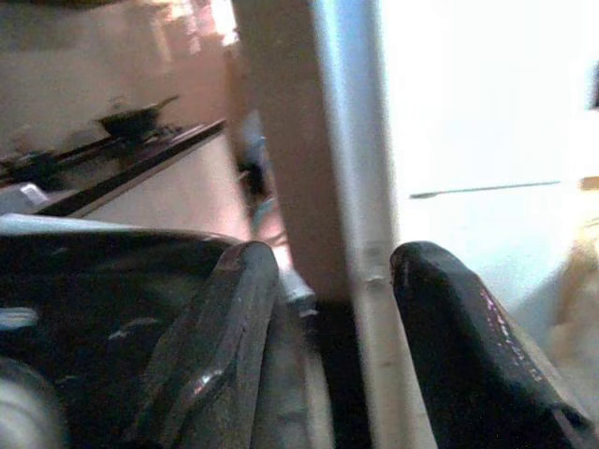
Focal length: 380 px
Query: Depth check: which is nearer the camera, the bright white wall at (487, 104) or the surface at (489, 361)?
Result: surface at (489, 361)
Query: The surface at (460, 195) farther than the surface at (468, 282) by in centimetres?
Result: 25.6
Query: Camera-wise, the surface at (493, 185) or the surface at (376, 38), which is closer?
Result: surface at (376, 38)
